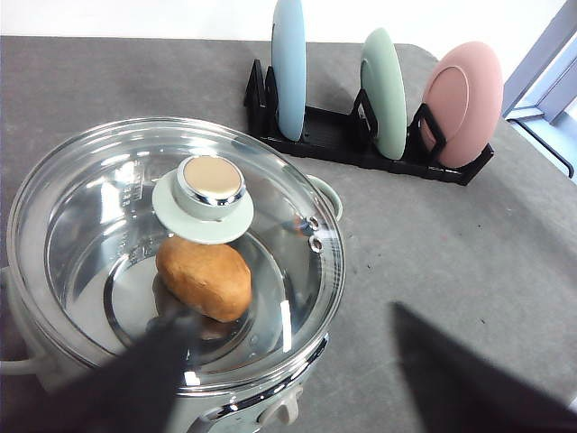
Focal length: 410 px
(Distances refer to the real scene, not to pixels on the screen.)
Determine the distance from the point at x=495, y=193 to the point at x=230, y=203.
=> approx. 64.8 cm
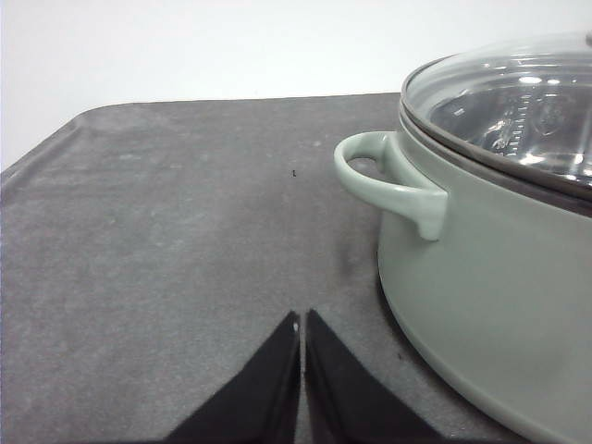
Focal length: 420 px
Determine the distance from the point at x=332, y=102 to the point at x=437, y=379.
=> approx. 54.1 cm
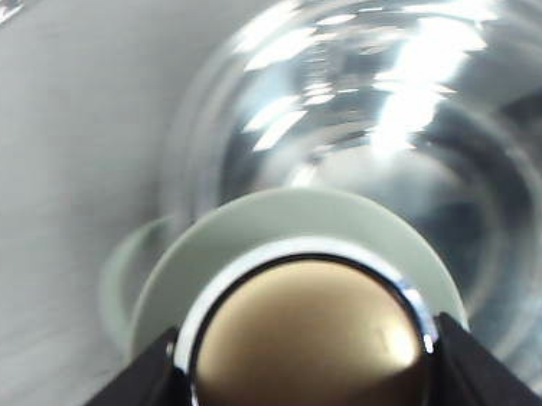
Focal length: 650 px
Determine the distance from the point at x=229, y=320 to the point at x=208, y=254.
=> approx. 2.1 cm
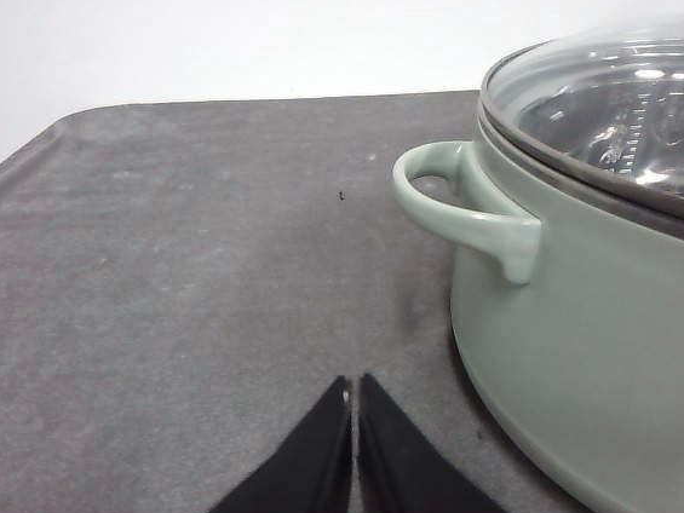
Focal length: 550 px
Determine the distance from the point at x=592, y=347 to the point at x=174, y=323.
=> approx. 25.2 cm
